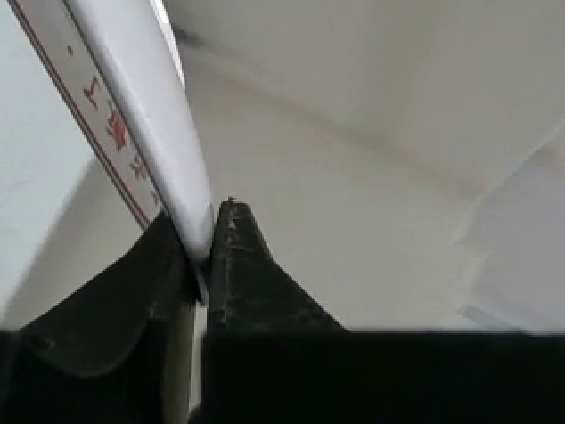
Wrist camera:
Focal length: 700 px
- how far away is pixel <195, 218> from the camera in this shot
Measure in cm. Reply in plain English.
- Pixel <195, 218> is at a depth of 11.6 cm.
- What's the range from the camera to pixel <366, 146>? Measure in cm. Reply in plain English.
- Looking through the camera, pixel <366, 146> is about 106.3 cm away.
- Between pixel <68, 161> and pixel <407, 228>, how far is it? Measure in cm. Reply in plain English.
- Straight-line distance, pixel <407, 228> to pixel <68, 161>: 48.8 cm.
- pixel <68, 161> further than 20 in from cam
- yes
